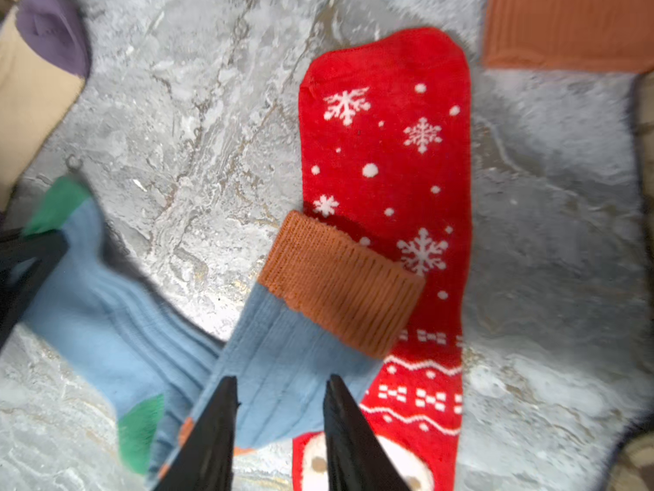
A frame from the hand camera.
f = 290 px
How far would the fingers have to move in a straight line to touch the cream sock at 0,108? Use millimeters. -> Approximately 264 millimeters
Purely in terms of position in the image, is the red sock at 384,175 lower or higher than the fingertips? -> Higher
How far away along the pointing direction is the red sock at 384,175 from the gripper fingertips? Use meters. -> Approximately 0.083 meters
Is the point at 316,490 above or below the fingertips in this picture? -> Below
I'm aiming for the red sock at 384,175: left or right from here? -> Right
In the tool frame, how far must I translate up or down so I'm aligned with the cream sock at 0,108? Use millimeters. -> 67 millimeters up
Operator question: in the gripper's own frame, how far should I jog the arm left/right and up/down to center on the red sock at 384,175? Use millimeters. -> 49 millimeters right, 44 millimeters up
